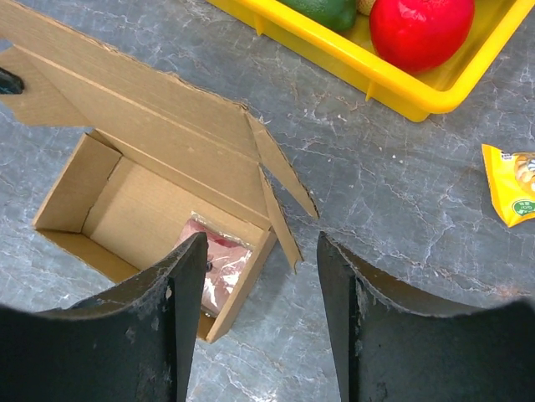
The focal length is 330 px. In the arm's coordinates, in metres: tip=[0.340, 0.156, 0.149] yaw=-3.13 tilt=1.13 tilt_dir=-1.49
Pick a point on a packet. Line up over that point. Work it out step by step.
Packet: at (510, 171)
Where the gripper would land: (286, 260)
Error right in the picture: about 0.175 m
Error up in the picture: about 0.061 m
Picture right, in the arm's axes = (cos(yaw), sin(yaw)) = (cos(-3.13), sin(-3.13)) = (-1.000, -0.012)
Picture up, in the arm's axes = (-sin(yaw), cos(yaw)) = (0.012, -1.000)
Move = error right * picture right + error up * picture up = 0.175 * (-1.000, -0.012) + 0.061 * (0.012, -1.000) = (-0.174, -0.063) m
Goal = tip + move = (0.340, 0.156) + (-0.174, -0.063) = (0.166, 0.093) m
Distance to move = sqrt((-0.174)^2 + (-0.063)^2) = 0.185 m
Lined up before moving (within 0.02 m)? 0.185 >= 0.02, so no
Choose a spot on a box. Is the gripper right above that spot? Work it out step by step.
Box: at (171, 151)
Where the gripper would land: (286, 260)
Error right in the picture: about -0.067 m
Error up in the picture: about 0.068 m
Picture right, in the arm's axes = (cos(yaw), sin(yaw)) = (cos(-3.13), sin(-3.13)) = (-1.000, -0.012)
Picture up, in the arm's axes = (-sin(yaw), cos(yaw)) = (0.012, -1.000)
Move = error right * picture right + error up * picture up = -0.067 * (-1.000, -0.012) + 0.068 * (0.012, -1.000) = (0.068, -0.067) m
Goal = tip + move = (0.340, 0.156) + (0.068, -0.067) = (0.408, 0.089) m
Distance to move = sqrt(0.068^2 + (-0.067)^2) = 0.095 m
Lined up (within 0.02 m)? 0.095 >= 0.02, so no
